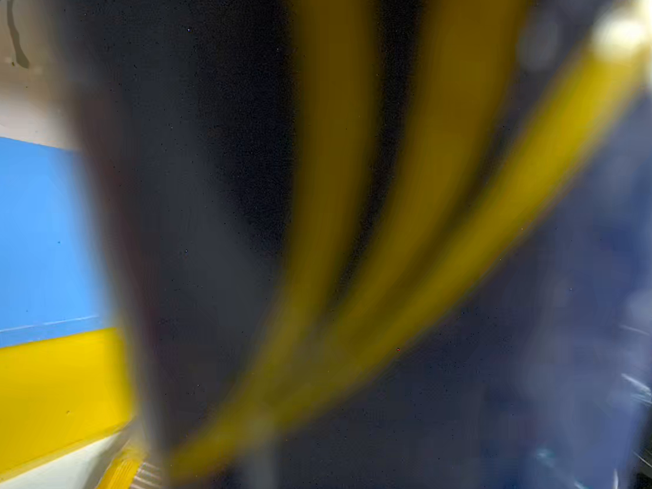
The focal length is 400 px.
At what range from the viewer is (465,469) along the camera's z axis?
73 mm

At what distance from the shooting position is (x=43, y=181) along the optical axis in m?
0.368

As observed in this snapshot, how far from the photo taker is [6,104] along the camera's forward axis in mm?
565

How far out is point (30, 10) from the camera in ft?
1.717

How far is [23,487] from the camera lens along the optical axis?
1.065 ft

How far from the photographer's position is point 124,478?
0.336 metres
